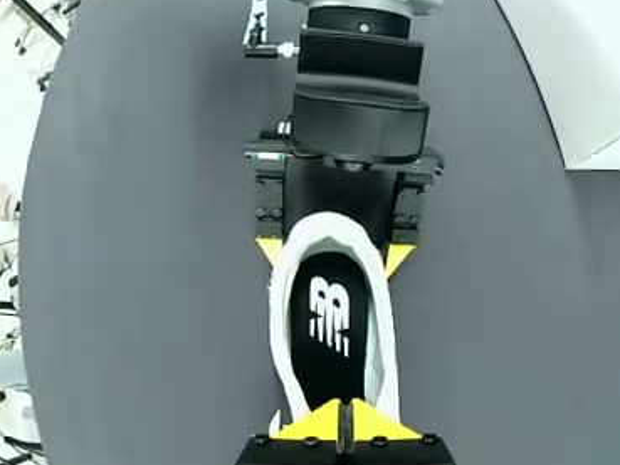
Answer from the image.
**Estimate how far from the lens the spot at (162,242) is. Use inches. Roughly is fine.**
approx. 13 inches

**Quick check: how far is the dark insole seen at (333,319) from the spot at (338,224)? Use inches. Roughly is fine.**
approx. 4 inches

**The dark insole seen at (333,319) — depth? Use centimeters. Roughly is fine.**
approx. 26 centimeters

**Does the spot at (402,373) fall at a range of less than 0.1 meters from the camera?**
no

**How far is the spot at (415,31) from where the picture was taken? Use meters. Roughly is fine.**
approx. 0.35 meters

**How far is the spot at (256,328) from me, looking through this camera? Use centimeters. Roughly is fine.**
approx. 30 centimeters

